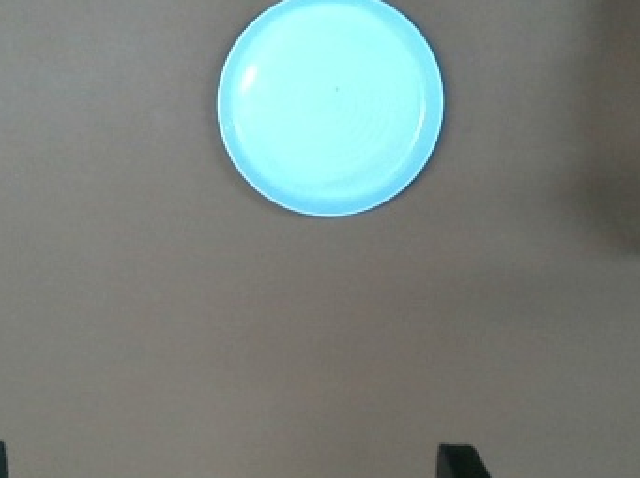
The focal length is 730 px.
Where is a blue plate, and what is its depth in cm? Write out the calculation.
Position in the image: (329, 85)
Edge pixels: (218, 103), (441, 103)
Apparent size = 441 - 218 = 223 px
True size ~ 18.4 cm
Depth = focal length * true size / apparent size = 730 * 18.4 / 223 = 60.2 cm
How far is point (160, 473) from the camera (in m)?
0.673
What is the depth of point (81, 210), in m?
0.644
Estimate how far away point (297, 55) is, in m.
0.606
